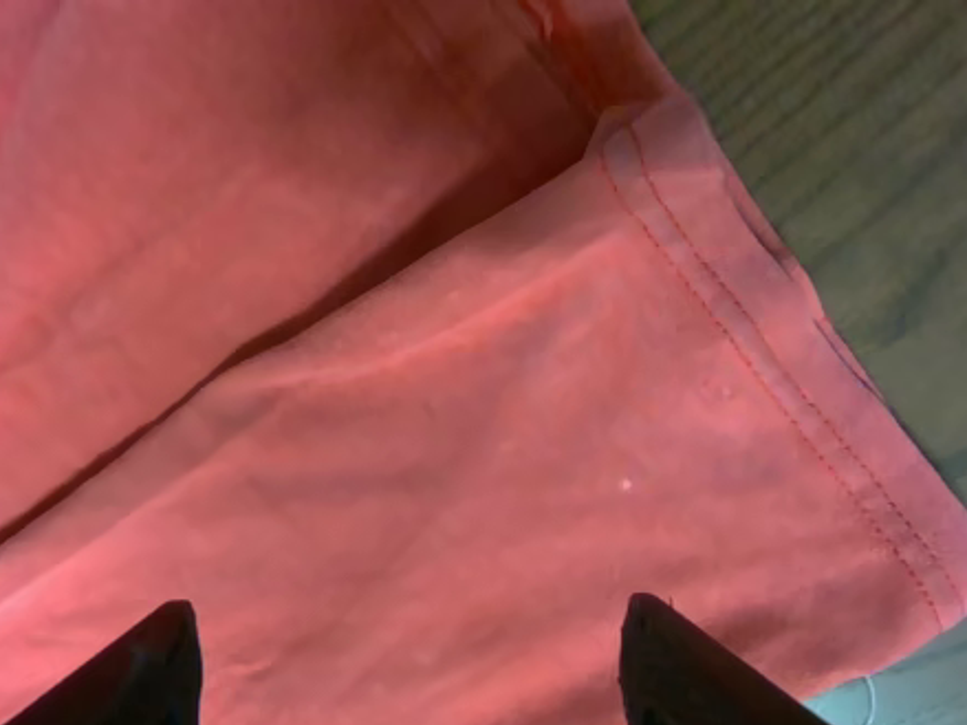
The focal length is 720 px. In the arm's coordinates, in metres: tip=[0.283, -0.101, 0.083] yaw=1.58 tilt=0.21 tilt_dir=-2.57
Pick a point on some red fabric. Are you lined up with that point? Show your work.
Red fabric: pixel (75, 410)
Going straight down, the gripper lands at: (448, 436)
Error right in the picture ~ -0.105 m
Error up in the picture ~ 0.003 m
Picture right, in the arm's axes = (cos(yaw), sin(yaw)) = (cos(1.58), sin(1.58)) = (-0.009, 1.000)
Picture up, in the arm's axes = (-sin(yaw), cos(yaw)) = (-1.000, -0.009)
Move = error right * picture right + error up * picture up = -0.105 * (-0.009, 1.000) + 0.003 * (-1.000, -0.009) = (-0.002, -0.105) m
New position = tip + move = (0.283, -0.101) + (-0.002, -0.105) = (0.281, -0.206) m
Distance to move = sqrt((-0.002)**2 + (-0.105)**2) = 0.105 m
Lined up (within 0.02 m)? 0.105 >= 0.02, so no
